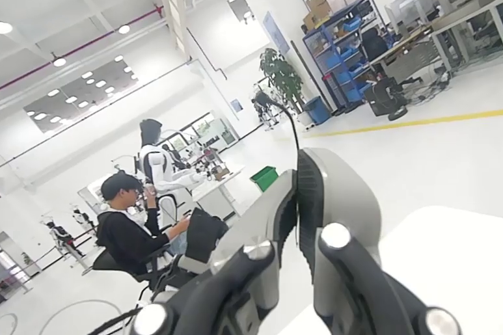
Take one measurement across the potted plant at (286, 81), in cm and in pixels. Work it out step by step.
Real span ≈ 127.3 cm
Endpoints: (263, 51), (303, 104)
Span in pixels = √((303 - 263)² + (104 - 51)²) = 66 px
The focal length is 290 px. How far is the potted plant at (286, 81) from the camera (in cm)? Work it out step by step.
Distance = focal length · real span / span in pixels = 290 · 127.3 / 66 = 559.3 cm
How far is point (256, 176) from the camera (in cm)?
283.3
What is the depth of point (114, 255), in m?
1.976
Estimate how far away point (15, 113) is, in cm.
601.3
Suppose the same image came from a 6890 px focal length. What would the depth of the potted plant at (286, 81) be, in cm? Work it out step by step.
Distance = focal length · real span / span in pixels = 6890 · 127.3 / 66 = 13289.3 cm
